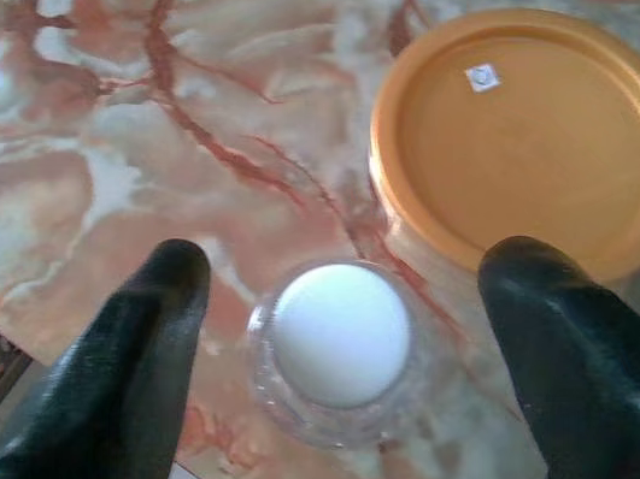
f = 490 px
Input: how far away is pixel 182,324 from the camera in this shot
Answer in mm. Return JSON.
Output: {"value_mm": 86}
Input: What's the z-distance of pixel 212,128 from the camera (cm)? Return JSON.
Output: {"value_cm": 26.7}
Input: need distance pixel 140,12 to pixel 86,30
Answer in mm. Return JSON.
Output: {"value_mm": 34}
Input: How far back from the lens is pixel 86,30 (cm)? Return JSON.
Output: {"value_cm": 29.1}
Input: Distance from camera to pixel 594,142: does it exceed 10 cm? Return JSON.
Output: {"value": true}
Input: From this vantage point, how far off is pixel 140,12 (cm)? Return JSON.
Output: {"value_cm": 29.4}
